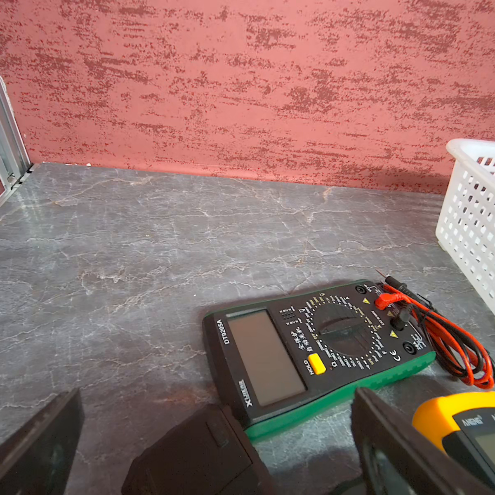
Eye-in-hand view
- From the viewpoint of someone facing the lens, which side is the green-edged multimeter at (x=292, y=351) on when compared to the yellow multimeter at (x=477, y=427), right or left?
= right
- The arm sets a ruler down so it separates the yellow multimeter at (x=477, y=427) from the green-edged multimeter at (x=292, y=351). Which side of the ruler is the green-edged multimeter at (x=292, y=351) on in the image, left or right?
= left
